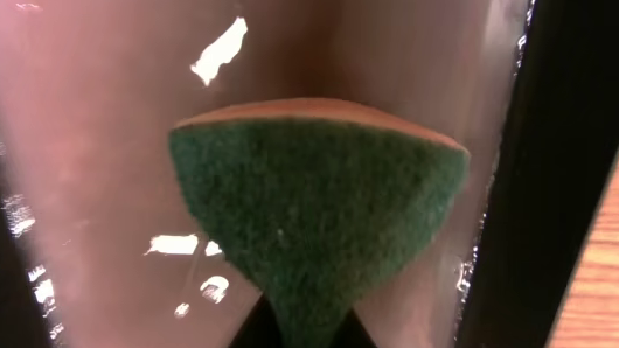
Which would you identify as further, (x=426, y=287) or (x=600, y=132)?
(x=426, y=287)

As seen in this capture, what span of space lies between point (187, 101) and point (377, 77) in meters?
0.062

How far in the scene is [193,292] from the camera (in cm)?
15.6

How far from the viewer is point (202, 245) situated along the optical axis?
0.478 ft

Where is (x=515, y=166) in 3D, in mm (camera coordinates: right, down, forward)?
(69, -3, 127)

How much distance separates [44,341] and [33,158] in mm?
82

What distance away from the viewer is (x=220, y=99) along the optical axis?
12.1cm

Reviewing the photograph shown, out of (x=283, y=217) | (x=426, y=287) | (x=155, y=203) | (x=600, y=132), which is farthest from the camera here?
(x=426, y=287)

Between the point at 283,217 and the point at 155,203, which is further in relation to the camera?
the point at 155,203

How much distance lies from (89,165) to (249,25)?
0.074m

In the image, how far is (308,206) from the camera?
2.63 inches

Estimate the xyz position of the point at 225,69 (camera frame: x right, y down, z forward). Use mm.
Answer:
(-26, -33, 117)

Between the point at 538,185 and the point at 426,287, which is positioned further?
the point at 426,287

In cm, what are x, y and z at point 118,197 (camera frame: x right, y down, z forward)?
(-6.9, 0.9, 13.5)

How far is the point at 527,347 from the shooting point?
0.129 meters

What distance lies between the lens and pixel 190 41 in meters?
0.113

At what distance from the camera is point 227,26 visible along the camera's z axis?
0.365 feet

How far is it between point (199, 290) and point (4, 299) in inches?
2.70

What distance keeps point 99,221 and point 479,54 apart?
0.471 feet

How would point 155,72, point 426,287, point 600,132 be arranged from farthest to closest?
point 426,287
point 155,72
point 600,132

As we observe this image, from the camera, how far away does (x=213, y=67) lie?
116 mm

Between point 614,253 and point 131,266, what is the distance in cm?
19.7

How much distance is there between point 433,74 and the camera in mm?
120
